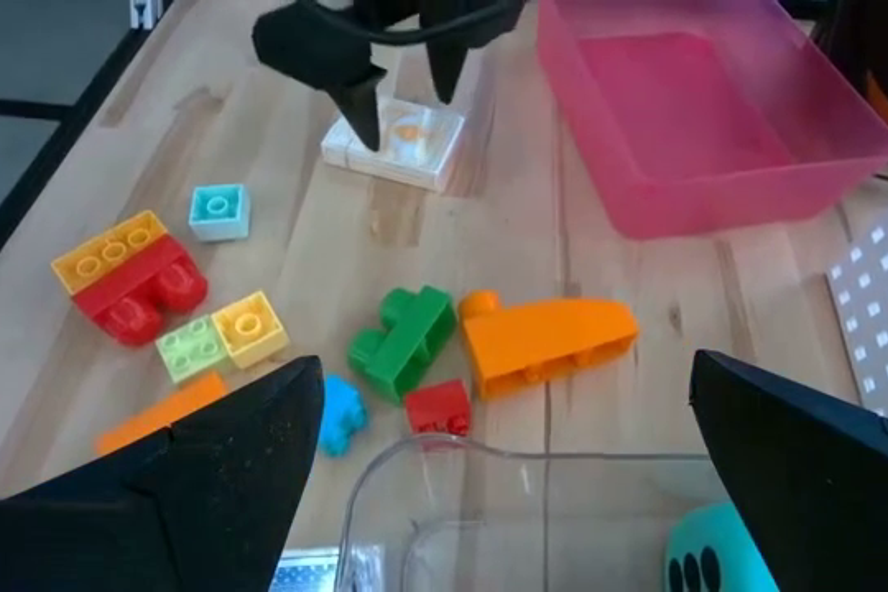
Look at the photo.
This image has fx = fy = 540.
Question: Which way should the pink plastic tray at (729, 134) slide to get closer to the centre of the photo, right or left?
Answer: left

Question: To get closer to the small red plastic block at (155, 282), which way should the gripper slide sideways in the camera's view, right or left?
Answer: left

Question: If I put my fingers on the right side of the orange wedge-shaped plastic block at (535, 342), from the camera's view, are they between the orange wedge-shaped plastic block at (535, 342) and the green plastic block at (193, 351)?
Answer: no

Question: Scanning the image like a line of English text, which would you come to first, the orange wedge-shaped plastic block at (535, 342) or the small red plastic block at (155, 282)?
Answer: the small red plastic block

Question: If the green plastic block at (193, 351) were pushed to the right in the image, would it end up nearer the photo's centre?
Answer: yes

